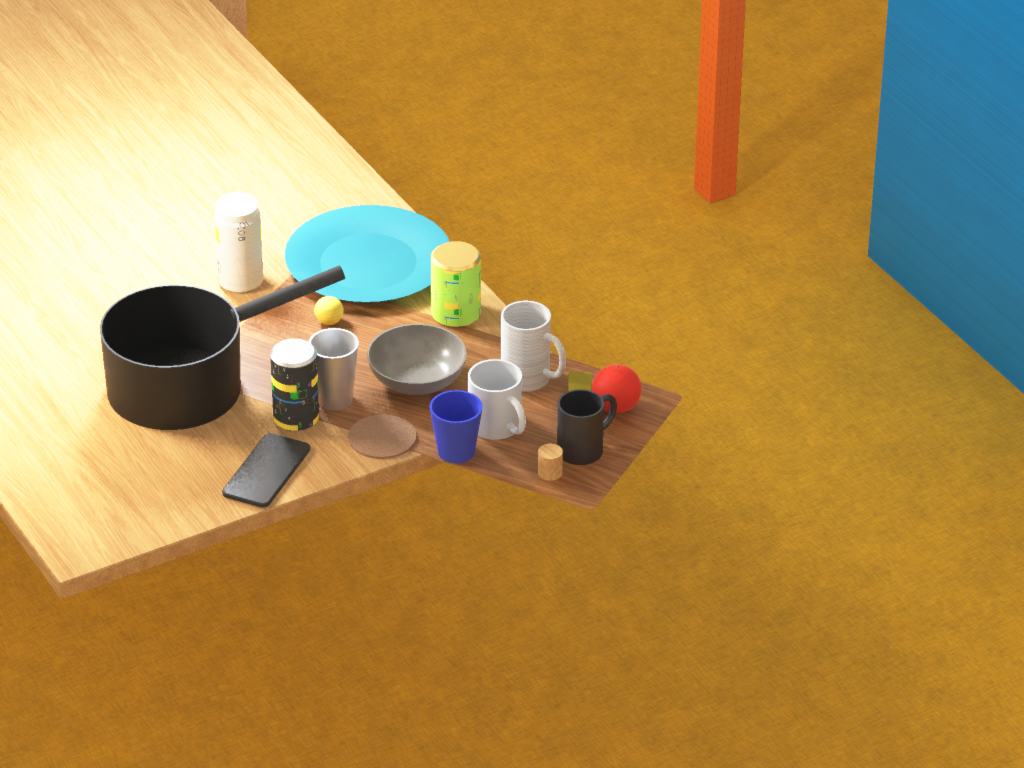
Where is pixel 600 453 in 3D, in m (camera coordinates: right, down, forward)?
(0.125, 0.098, 5.041)

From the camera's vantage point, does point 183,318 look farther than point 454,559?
No

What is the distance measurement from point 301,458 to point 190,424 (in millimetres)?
180

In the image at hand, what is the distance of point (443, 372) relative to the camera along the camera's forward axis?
519.4cm

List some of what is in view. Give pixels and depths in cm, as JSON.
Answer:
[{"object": "cup", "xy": [456, 424], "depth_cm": 497.8}, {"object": "pot", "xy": [182, 351], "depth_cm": 523.3}]

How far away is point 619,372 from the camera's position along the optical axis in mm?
5095

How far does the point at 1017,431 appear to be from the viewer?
20.611 feet

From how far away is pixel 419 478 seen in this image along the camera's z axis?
616.9 cm

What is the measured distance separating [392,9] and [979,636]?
7.223 feet

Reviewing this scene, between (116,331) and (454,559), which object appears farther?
(454,559)

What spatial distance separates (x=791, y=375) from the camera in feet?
21.025

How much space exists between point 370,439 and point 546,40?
2.382 m

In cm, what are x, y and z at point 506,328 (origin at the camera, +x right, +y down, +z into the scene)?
(-0.8, -8.0, 511.4)

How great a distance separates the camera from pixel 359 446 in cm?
505.7

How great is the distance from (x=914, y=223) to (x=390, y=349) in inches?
63.34

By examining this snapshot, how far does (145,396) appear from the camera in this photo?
505.8 cm

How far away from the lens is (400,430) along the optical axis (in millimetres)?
5086
